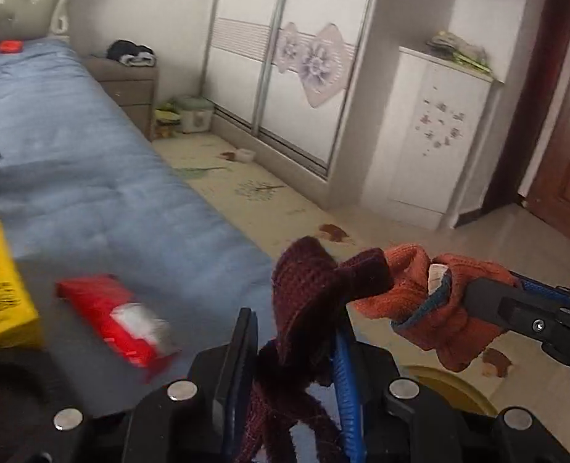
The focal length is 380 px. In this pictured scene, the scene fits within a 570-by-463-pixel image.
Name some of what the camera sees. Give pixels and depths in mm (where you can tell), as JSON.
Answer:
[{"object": "dark maroon knit cloth", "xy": [303, 282], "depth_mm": 113}, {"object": "wardrobe", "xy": [291, 29], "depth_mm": 1585}, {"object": "red packet", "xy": [112, 313], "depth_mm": 200}, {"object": "dark foam ring", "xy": [1, 387]}]

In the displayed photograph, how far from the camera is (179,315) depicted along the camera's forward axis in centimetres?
24.9

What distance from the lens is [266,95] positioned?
1809mm

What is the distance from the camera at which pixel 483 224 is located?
1842 mm

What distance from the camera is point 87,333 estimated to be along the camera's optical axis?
0.692 feet

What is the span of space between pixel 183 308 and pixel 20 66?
3.880 ft

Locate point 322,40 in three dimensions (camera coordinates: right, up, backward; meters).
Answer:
(0.157, 0.802, -1.454)

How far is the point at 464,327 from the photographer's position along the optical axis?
157mm

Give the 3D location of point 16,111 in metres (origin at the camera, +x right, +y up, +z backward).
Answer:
(-0.503, 0.220, -0.552)

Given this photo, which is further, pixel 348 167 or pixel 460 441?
pixel 348 167

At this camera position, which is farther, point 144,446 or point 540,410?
point 540,410

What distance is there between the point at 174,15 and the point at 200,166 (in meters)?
1.004

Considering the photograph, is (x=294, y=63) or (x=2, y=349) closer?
(x=2, y=349)

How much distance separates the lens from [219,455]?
0.067 metres

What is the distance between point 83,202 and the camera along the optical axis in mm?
351

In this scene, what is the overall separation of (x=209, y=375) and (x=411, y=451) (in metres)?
0.051

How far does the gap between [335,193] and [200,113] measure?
995 millimetres

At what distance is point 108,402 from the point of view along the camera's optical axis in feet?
0.568
